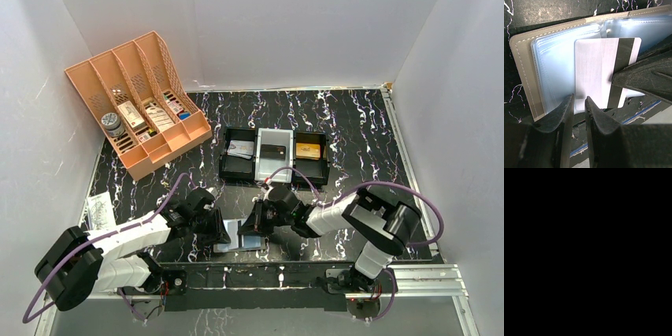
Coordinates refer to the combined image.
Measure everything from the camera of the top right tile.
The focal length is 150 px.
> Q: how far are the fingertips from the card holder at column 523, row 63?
Distance is 6.7 cm.
